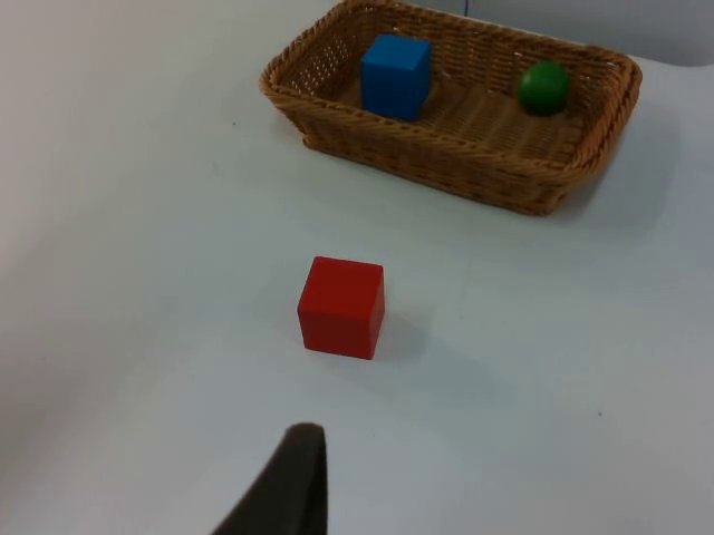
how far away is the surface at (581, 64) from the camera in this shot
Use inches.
23.9
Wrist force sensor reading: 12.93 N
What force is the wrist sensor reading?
12.93 N
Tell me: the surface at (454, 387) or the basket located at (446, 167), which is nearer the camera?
surface at (454, 387)
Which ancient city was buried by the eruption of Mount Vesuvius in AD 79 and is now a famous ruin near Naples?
The city was Pompeii.
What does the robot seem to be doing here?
It seems to be picking up the loose cube to put it in the basket with the other things.
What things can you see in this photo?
Two cubes, a ball, a wicker basket and a dark gripper finger
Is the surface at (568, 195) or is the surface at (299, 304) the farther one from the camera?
surface at (568, 195)
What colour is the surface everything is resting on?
White or pale grey
